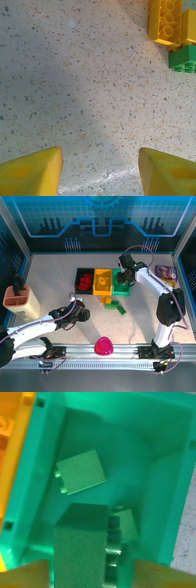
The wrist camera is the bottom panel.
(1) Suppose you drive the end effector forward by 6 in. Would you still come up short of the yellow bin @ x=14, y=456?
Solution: No.
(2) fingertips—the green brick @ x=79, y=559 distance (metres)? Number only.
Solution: 0.028
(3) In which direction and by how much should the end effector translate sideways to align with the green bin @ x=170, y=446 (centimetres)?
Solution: right by 6.6
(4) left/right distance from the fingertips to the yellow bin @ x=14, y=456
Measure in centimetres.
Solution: left by 5.4
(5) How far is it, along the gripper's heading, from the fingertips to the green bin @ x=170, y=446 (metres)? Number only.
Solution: 0.098
